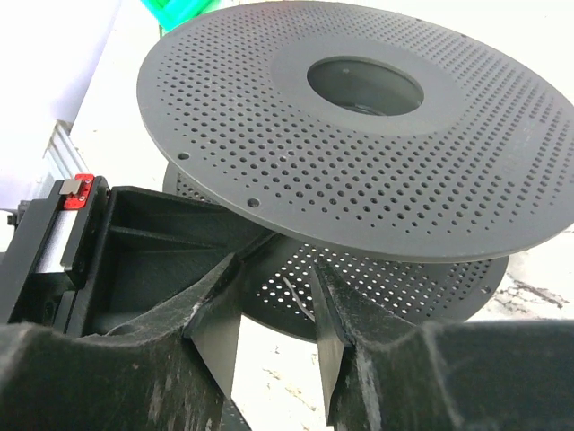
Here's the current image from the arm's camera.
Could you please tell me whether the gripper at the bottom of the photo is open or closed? It is partly open.
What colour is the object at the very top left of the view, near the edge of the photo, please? Bright green.
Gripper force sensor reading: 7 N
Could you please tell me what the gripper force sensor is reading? The gripper force sensor is reading 7 N.
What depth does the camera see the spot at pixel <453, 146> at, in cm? Approximately 13.2 cm
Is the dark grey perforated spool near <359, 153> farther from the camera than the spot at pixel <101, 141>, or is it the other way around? The spot at pixel <101, 141>
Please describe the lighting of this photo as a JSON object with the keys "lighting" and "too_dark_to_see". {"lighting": "bright", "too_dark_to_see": false}
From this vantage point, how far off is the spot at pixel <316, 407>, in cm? Approximately 34.9 cm
